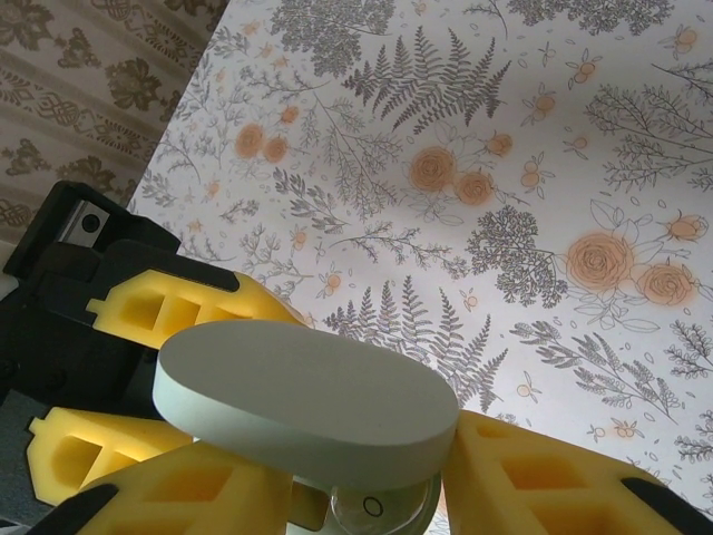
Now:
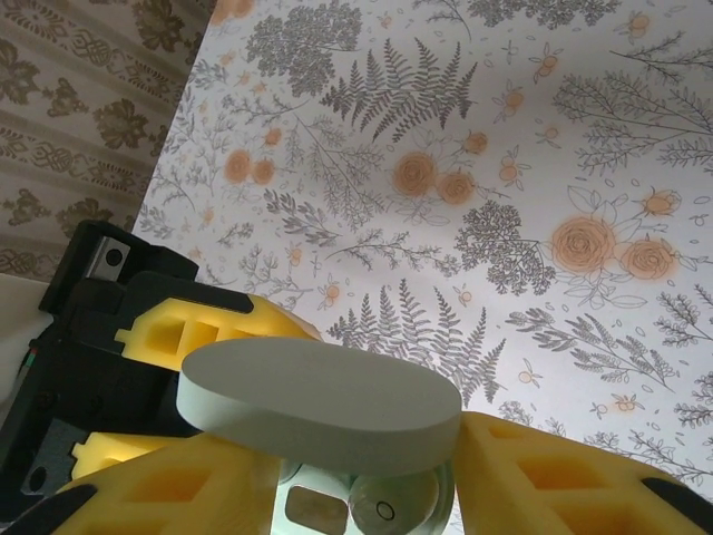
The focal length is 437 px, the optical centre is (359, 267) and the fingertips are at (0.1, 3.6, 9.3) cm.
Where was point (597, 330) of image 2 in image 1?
[604, 351]
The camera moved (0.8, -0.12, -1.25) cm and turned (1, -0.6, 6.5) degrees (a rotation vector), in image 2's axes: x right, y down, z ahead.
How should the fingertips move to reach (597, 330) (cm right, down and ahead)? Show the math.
In image 1: (604, 351)
Lens distortion: small
Corrected for the turn = (604, 351) rotated by (-1, 0.6, -6.5) degrees = (619, 331)
Disparity in x = 619 - 597 = 22 px
Pixels from centre = 619 - 359 = 260 px
Depth = (focal length × move right - pixels from centre × move ahead) / disparity = (437 × 0.8 - 260 × (-1.25)) / 22 = (349.6 - (-325)) / 22 = 674.6 / 22 = 30.7 cm
Right of the camera ≈ 16.9 cm
Down from the camera ≈ 4.5 cm
Offset = (right, down, depth) - fingertips = (16.9, 4.5, 30.7) - (0.1, 3.6, 9.3) = (16.8, 0.9, 21.4) cm
Between the fingers? no
